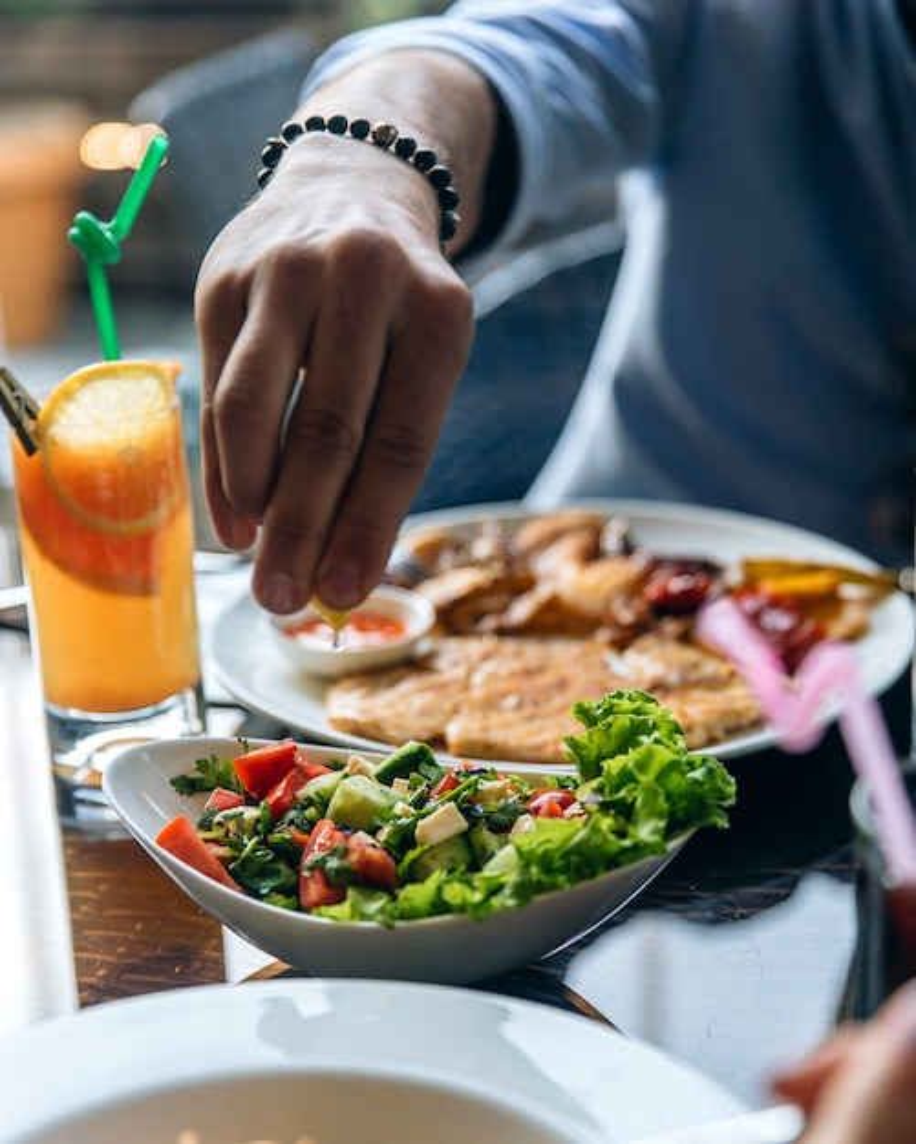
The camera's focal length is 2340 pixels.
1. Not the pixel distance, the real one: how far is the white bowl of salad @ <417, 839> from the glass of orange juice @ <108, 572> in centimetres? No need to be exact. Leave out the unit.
19
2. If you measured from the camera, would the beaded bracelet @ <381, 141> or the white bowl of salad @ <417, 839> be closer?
white bowl of salad
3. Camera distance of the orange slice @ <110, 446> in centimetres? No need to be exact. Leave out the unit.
79
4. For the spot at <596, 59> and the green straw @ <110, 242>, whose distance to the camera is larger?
spot at <596, 59>
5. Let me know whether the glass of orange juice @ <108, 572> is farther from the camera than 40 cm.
yes
